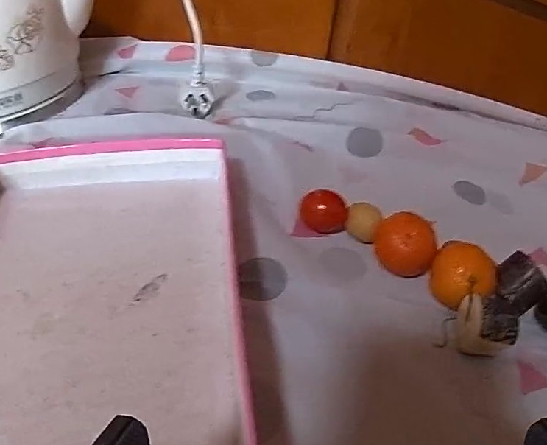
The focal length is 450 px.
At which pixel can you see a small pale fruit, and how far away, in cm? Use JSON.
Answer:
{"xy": [364, 220], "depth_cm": 28.5}

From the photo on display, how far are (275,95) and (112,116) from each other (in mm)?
175

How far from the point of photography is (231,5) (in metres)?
0.478

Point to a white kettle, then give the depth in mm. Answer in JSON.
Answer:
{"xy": [5, 67], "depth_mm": 349}

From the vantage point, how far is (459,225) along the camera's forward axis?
32.4 centimetres

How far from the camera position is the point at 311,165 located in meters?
0.348

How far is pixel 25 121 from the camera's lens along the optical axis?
1.293ft

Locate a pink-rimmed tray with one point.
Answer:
[222,229]

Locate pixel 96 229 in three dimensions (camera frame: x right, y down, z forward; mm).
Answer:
(-112, 2, 272)

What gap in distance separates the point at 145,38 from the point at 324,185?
12.87 inches

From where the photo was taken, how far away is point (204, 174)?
317mm

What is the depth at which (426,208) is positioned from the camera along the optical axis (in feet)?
1.101

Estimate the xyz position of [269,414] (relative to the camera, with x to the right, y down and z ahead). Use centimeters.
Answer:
(-0.3, 8.4, 18.6)

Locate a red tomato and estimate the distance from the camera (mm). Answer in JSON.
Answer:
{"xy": [323, 211], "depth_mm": 286}

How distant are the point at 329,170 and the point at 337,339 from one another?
0.537 feet

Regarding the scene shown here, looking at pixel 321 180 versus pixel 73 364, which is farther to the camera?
pixel 321 180

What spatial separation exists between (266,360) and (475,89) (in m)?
0.445

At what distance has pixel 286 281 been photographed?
0.252 metres

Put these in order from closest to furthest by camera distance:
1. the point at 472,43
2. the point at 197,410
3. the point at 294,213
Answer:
1. the point at 197,410
2. the point at 294,213
3. the point at 472,43

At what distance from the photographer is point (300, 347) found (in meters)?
0.218
